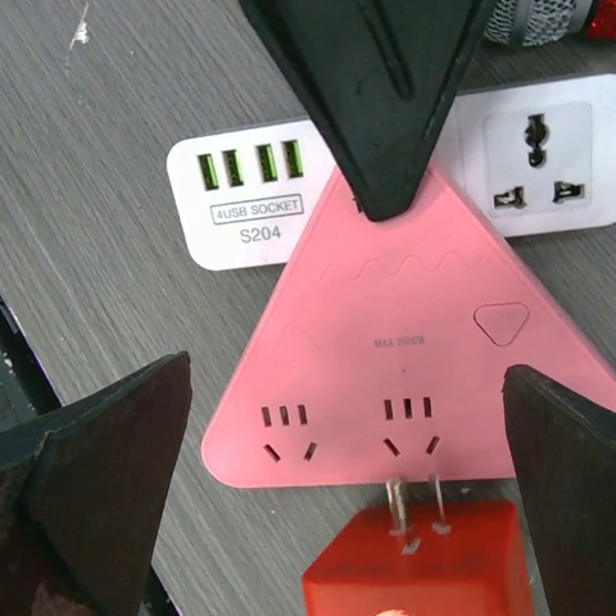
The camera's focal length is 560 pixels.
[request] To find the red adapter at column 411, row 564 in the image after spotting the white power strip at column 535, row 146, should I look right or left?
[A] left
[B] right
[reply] A
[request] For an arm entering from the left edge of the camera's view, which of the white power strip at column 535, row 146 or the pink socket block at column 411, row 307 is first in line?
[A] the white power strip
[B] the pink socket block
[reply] B
